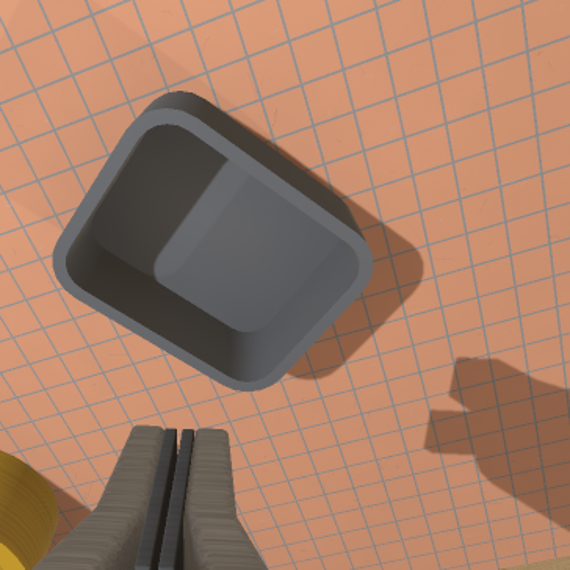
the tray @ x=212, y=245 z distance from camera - 9.7 in
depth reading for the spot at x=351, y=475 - 12.6 in
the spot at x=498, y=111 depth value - 9.1 in
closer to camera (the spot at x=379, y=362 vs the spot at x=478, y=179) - the spot at x=478, y=179
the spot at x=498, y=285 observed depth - 10.6 in
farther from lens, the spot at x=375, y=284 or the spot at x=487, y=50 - the spot at x=375, y=284
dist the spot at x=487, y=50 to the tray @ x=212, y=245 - 5.4 in
